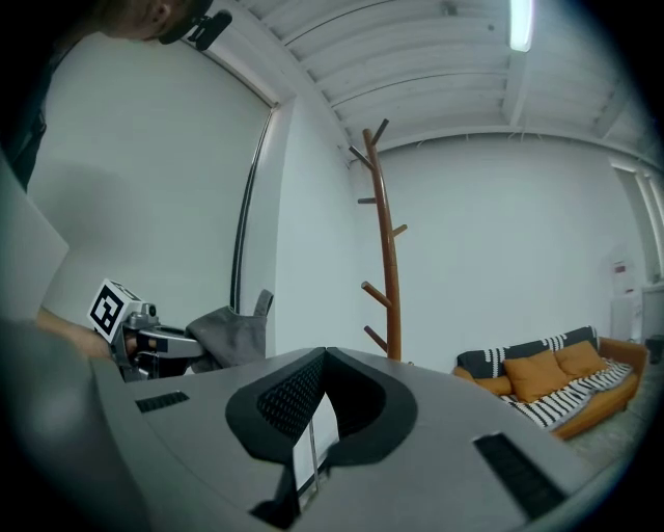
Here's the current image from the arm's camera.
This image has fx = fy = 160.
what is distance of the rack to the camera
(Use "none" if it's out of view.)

I'd estimate 35.2 cm.

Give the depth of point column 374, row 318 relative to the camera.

It's 129.5 cm away.

